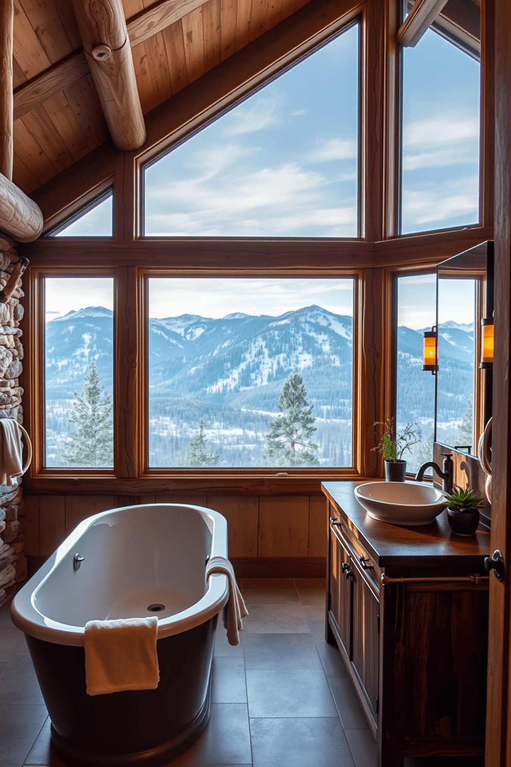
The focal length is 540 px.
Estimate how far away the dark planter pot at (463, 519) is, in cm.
206.6
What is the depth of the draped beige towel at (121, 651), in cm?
185.4
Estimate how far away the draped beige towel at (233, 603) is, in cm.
232.6
